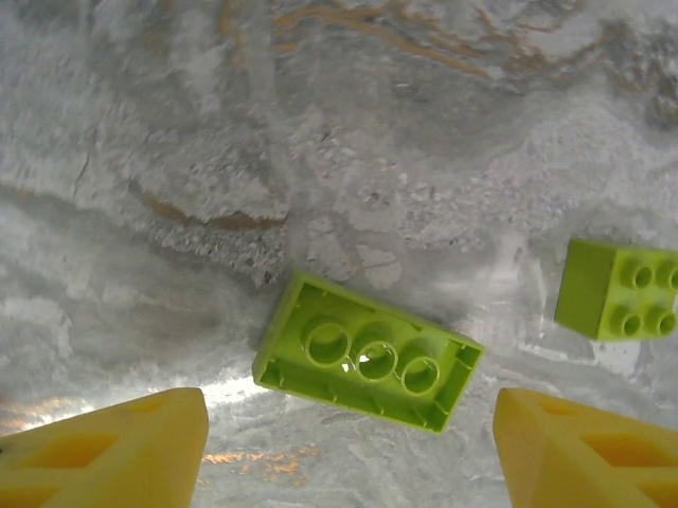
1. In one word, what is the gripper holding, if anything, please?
Nothing
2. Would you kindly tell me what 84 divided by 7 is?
12
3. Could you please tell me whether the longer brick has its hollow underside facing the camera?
Yes, it does
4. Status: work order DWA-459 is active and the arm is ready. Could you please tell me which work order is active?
DWA-459
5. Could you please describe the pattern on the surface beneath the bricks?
Grey, stone-like marbling with brown streaks
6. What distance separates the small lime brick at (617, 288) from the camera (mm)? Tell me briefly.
Somewhere near 133 millimetres.
